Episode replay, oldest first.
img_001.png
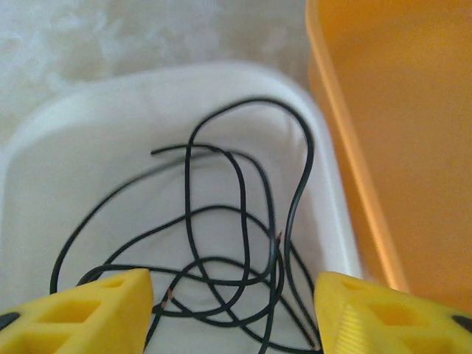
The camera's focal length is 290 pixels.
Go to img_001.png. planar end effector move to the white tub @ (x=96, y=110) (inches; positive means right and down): [-3, -1]
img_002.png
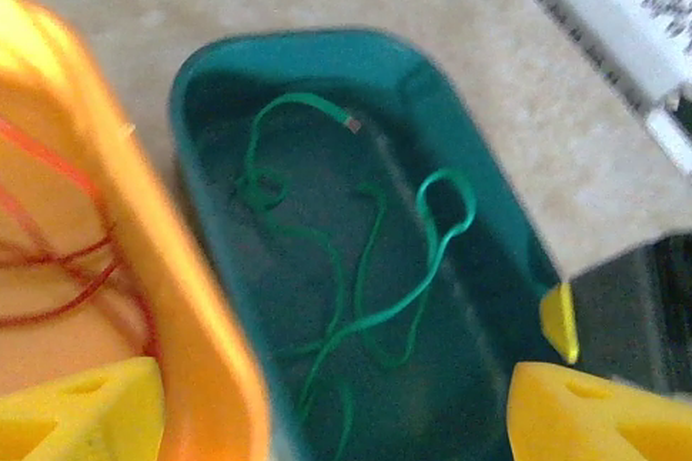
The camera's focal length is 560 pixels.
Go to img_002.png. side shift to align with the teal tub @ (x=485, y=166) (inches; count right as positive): 3
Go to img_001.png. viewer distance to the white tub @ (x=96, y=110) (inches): 6
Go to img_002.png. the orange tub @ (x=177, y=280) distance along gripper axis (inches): 5
